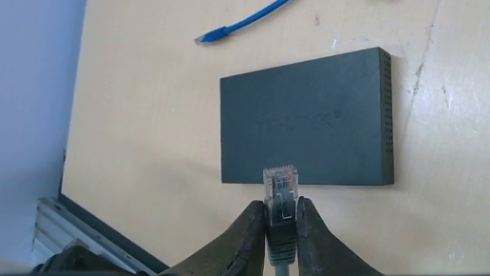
Where's the black TP-LINK switch seen at (317, 115) relative to the claw, left or right? The black TP-LINK switch seen at (317, 115)? right.
